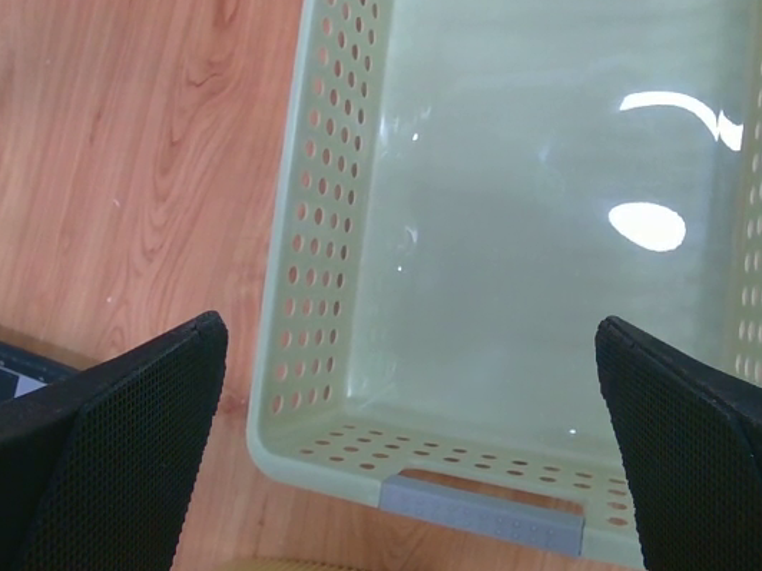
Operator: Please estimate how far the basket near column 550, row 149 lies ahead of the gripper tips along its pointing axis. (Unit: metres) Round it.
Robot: 0.17m
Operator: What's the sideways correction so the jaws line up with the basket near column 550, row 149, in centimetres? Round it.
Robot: right: 7cm
